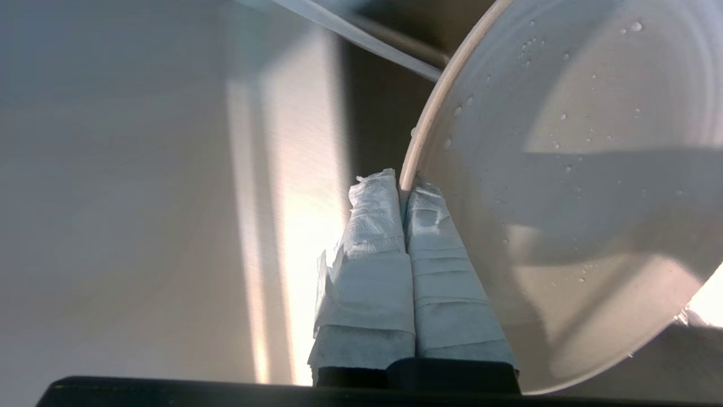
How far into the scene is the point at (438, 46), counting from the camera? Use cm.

50.7 centimetres

